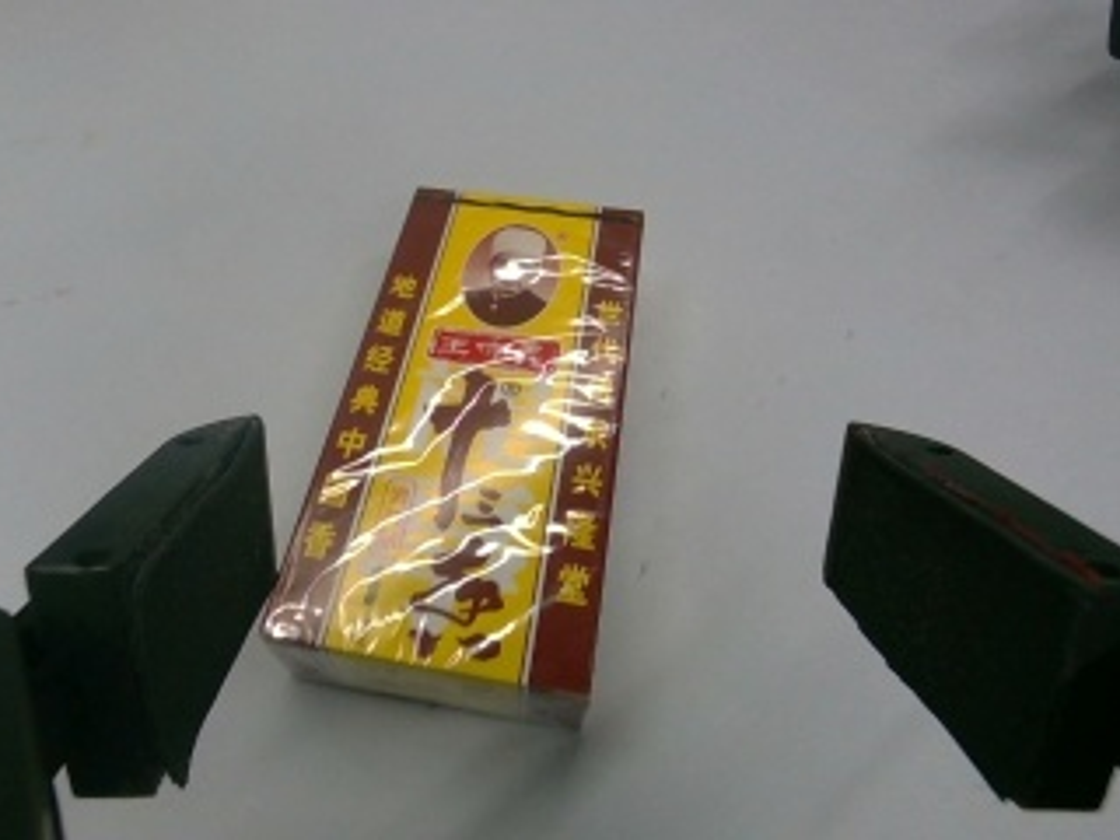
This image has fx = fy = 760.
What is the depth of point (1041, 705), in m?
0.065
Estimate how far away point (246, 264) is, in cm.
21.5
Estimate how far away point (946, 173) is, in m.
0.226
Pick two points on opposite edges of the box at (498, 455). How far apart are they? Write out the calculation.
Real size ≈ 5.6 cm
Edges: (331, 435), (613, 469)
Apparent size = √((613 − 331)² + (469 − 435)²) = 284 px
